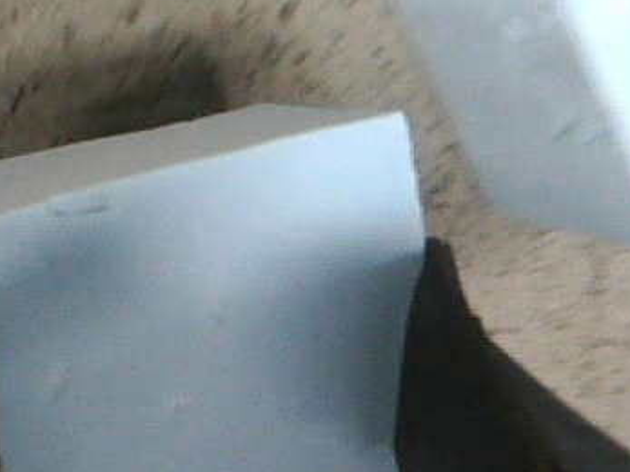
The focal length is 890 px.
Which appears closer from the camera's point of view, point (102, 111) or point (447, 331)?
point (447, 331)

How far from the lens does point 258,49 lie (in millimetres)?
188

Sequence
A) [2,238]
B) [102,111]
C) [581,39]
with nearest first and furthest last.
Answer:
[2,238] → [581,39] → [102,111]

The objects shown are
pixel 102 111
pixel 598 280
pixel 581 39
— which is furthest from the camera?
pixel 598 280

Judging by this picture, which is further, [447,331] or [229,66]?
[229,66]

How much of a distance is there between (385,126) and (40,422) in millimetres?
56

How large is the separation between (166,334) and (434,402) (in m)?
0.033

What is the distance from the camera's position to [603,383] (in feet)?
0.760

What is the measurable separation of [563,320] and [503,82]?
7.4cm

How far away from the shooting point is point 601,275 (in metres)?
0.226

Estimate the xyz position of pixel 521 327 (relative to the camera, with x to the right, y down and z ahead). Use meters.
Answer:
(0.049, 0.021, 0.221)

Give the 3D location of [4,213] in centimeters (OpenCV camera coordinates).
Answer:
(-3.5, -0.2, 9.8)

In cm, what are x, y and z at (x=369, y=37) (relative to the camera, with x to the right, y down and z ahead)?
(1.2, -4.4, 19.6)

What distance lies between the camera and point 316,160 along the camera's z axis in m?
0.112

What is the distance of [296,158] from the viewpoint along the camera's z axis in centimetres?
11.0

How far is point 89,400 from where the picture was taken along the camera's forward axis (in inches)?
4.19

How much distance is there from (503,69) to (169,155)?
0.083 m

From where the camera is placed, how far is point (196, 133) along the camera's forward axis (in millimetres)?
132

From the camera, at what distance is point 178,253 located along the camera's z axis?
107mm

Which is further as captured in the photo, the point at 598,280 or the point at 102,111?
the point at 598,280

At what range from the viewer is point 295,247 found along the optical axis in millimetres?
113

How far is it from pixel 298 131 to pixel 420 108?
0.094 meters

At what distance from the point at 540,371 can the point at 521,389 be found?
0.132m
